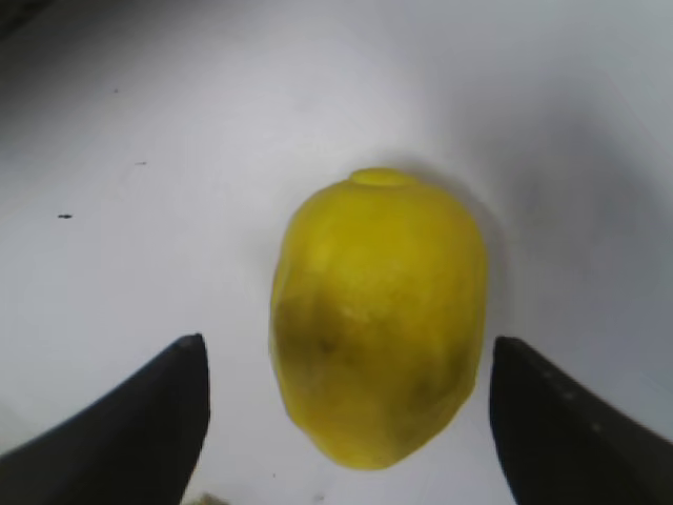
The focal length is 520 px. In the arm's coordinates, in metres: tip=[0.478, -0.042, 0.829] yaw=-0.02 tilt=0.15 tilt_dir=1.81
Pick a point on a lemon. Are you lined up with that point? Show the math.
Lemon: pixel (380, 295)
Going straight down, the gripper lands at: (346, 371)
Gap right in the image ≈ 0.008 m
Gap up in the image ≈ 0.018 m
Image right, in the arm's axes = (cos(yaw), sin(yaw)) = (cos(-0.02), sin(-0.02)) = (1.000, -0.020)
Image up, in the arm's axes = (-sin(yaw), cos(yaw)) = (0.020, 1.000)
Move = gap right · image right + gap up · image up = 0.008 · (1.000, -0.020) + 0.018 · (0.020, 1.000) = (0.008, 0.018) m
Target = tip + move = (0.478, -0.042) + (0.008, 0.018) = (0.486, -0.024) m
Length of the move = √(0.008² + 0.018²) = 0.01970 m
Lined up (within 0.02 m)? 0.01970 < 0.02, so yes
